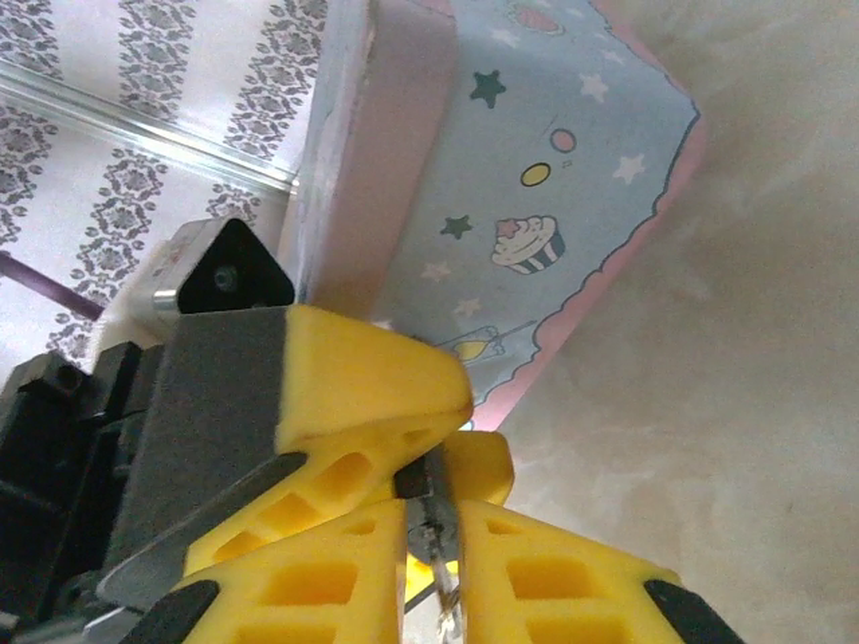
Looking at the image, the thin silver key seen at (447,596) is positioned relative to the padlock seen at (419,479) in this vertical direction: down.
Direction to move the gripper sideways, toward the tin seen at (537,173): right.
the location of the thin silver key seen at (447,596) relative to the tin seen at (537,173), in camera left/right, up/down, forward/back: 0.018 m left, 0.079 m down and 0.008 m back
